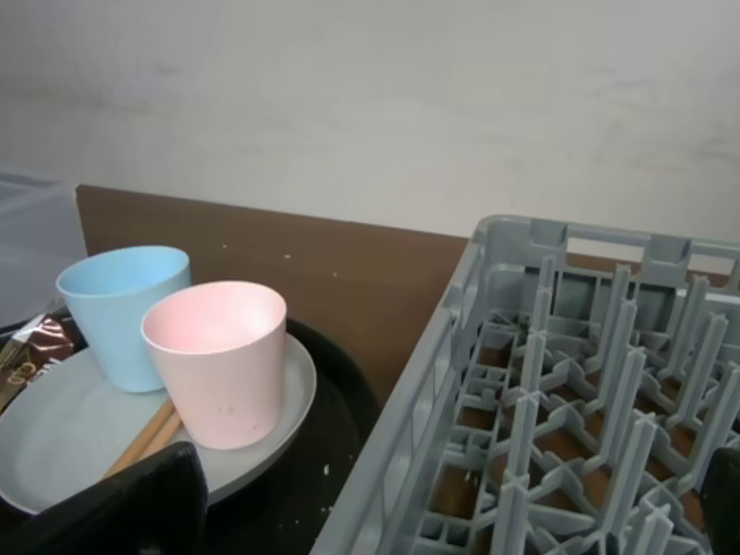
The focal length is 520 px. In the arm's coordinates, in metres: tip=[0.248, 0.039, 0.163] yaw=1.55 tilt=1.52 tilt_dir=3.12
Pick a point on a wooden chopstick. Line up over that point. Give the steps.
Wooden chopstick: pixel (163, 416)
Where the gripper would land: below the picture
Offset right in the picture ≈ -0.172 m
Offset up in the picture ≈ 0.173 m
Picture right, in the arm's axes = (cos(yaw), sin(yaw)) = (cos(1.55), sin(1.55)) = (0.021, 1.000)
Picture up, in the arm's axes = (-sin(yaw), cos(yaw)) = (-1.000, 0.021)
Move = offset right × picture right + offset up × picture up = -0.172 × (0.021, 1.000) + 0.173 × (-1.000, 0.021) = (-0.177, -0.168) m
Target = tip + move = (0.248, 0.039) + (-0.177, -0.168) = (0.071, -0.129) m
Length of the move = √((-0.177)² + (-0.168)²) = 0.244 m
Lined up already (within 0.02 m)? 0.244 ≥ 0.02, so no
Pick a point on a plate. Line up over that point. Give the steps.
Plate: pixel (73, 421)
Where the gripper would land: below the picture
Offset right in the picture ≈ -0.239 m
Offset up in the picture ≈ 0.182 m
Picture right, in the arm's axes = (cos(yaw), sin(yaw)) = (cos(1.55), sin(1.55)) = (0.021, 1.000)
Picture up, in the arm's axes = (-sin(yaw), cos(yaw)) = (-1.000, 0.021)
Move = offset right × picture right + offset up × picture up = -0.239 × (0.021, 1.000) + 0.182 × (-1.000, 0.021) = (-0.187, -0.235) m
Target = tip + move = (0.248, 0.039) + (-0.187, -0.235) = (0.061, -0.196) m
Length of the move = √((-0.187)² + (-0.235)²) = 0.300 m
Lined up already (within 0.02 m)? 0.300 ≥ 0.02, so no
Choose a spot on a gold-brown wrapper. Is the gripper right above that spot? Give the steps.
Gold-brown wrapper: pixel (45, 342)
Where the gripper would land: below the picture
Offset right in the picture ≈ -0.281 m
Offset up in the picture ≈ 0.228 m
Picture right, in the arm's axes = (cos(yaw), sin(yaw)) = (cos(1.55), sin(1.55)) = (0.021, 1.000)
Picture up, in the arm's axes = (-sin(yaw), cos(yaw)) = (-1.000, 0.021)
Move = offset right × picture right + offset up × picture up = -0.281 × (0.021, 1.000) + 0.228 × (-1.000, 0.021) = (-0.234, -0.276) m
Target = tip + move = (0.248, 0.039) + (-0.234, -0.276) = (0.014, -0.237) m
Length of the move = √((-0.234)² + (-0.276)²) = 0.362 m
Lined up (within 0.02 m)? 0.362 ≥ 0.02, so no
